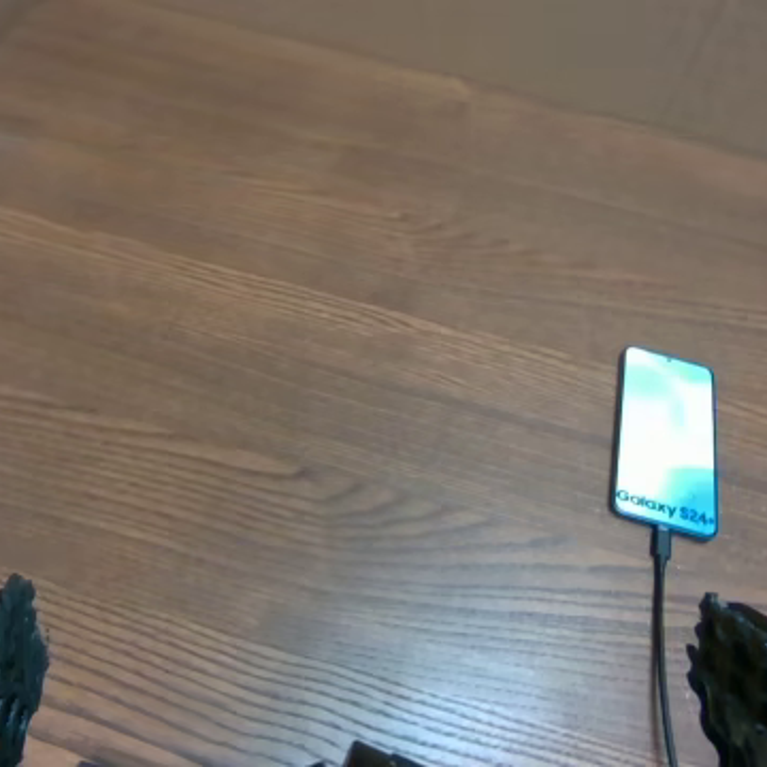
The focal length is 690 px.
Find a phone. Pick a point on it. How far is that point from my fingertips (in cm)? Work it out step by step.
Where the fingertips would meet: pixel (368, 630), depth ~ 9.5 cm
Phone: pixel (663, 491), depth ~ 49.8 cm
Ahead = object depth - fingertip depth = 49.8 - 9.5 = 40.3 cm
Right of the fingertips ~ 20.9 cm
Down from the fingertips ~ 4.2 cm
Straight-line distance = sqrt(ahead**2 + right**2 + down**2) = sqrt(40.3**2 + 20.9**2 + 4.2**2) = 45.6 cm
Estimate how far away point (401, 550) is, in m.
0.457
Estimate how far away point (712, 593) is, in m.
0.478
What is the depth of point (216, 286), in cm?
56.9
